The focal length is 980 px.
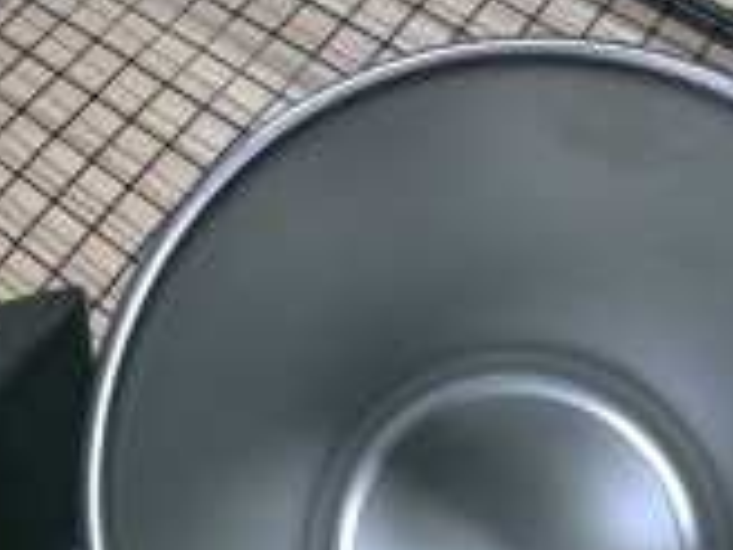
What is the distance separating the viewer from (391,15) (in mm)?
245

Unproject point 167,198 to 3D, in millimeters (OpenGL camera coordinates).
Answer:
(-47, 18, -235)

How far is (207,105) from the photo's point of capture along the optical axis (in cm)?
24.3

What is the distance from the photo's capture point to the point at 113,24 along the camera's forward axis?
0.259 m

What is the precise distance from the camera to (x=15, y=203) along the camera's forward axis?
9.50 inches

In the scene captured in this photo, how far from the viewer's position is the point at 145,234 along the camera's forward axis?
232 mm

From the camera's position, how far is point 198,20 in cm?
25.5

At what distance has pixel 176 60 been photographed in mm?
251

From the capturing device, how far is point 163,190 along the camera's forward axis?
236 mm

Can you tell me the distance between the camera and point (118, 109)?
0.808 ft
